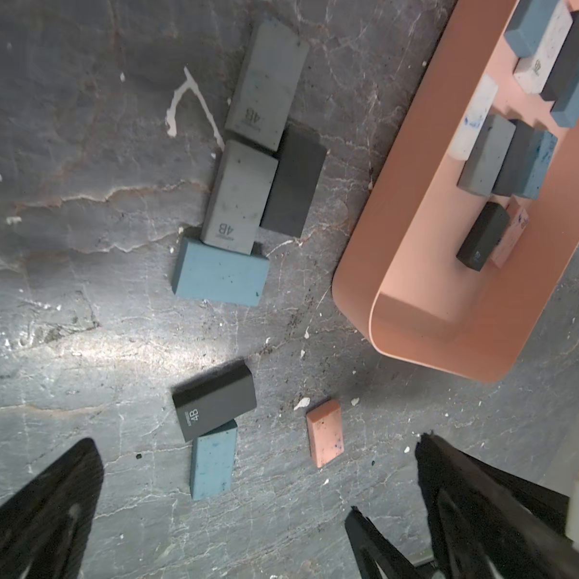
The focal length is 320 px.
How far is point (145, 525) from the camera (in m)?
0.19
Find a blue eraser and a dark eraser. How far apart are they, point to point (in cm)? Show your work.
Blue eraser: pixel (218, 274), depth: about 15.4 cm
Dark eraser: pixel (491, 224), depth: about 23.4 cm
Offset across the image: about 19.0 cm
Depth offset = 23.4 - 15.4 = 8.0 cm
Distance = sqrt(offset across the image^2 + depth offset^2) = sqrt(19.0^2 + 8.0^2) = 20.6 cm
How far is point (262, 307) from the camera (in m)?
0.18
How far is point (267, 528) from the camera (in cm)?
24.8
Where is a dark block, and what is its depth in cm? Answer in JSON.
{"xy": [301, 153], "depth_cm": 15.6}
